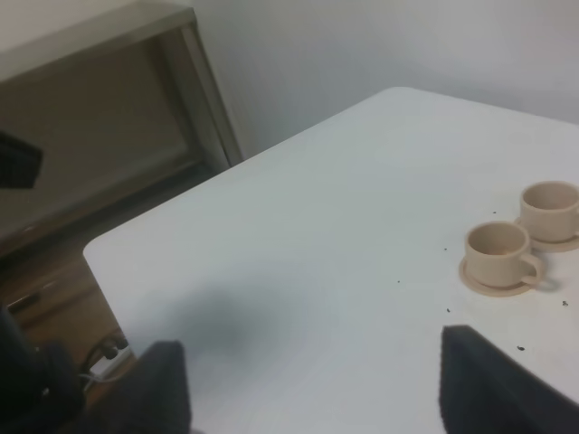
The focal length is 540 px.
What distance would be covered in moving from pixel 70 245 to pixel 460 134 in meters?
2.25

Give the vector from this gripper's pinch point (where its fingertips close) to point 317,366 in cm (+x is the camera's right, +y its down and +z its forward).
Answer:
(2.3, 10.2, 37.8)

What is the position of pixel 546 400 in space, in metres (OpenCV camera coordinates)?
(0.041, 0.028, 0.086)

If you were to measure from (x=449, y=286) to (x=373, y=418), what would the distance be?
0.17 metres

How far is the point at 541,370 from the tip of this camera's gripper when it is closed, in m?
0.38

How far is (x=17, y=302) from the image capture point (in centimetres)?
232.6

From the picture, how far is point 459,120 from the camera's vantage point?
2.854 ft

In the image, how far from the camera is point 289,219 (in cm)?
74.3

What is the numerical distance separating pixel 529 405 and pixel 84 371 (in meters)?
1.94

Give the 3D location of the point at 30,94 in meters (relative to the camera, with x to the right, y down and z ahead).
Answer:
(-0.937, -0.461, 2.006)

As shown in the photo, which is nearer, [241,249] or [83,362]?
[241,249]

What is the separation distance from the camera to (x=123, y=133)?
2.27 m

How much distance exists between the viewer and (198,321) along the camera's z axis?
1.975 feet

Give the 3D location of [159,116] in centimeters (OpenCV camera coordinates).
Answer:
(-54.0, -44.2, 230.8)

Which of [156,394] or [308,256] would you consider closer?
[156,394]

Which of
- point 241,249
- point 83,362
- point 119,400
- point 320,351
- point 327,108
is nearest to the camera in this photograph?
point 119,400

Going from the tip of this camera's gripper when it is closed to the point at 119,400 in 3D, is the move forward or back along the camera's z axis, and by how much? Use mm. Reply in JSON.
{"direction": "back", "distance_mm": 29}

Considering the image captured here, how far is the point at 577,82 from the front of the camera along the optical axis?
749 mm

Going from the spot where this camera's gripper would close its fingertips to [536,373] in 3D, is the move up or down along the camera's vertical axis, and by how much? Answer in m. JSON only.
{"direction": "down", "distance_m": 0.089}

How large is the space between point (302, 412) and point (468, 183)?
38.8 cm

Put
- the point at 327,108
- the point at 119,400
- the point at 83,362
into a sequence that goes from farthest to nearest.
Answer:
the point at 83,362
the point at 327,108
the point at 119,400

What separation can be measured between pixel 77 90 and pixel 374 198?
1.69m

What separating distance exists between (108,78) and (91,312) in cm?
90.5

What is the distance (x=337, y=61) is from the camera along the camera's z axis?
1.16m

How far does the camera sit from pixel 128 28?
1867mm

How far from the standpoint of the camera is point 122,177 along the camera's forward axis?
2.39 m

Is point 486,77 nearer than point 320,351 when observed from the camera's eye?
No
